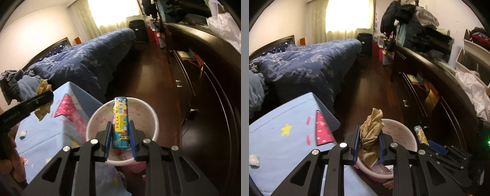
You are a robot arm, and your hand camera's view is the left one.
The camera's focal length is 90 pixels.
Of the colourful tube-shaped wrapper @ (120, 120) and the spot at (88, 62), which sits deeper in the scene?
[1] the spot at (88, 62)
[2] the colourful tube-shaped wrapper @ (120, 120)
1
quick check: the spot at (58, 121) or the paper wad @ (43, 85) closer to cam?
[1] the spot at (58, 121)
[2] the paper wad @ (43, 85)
2
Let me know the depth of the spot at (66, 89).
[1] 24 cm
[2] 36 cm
2
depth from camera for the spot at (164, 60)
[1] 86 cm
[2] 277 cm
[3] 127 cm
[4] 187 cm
3
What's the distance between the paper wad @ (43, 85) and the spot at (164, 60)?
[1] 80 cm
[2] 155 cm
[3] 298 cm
2
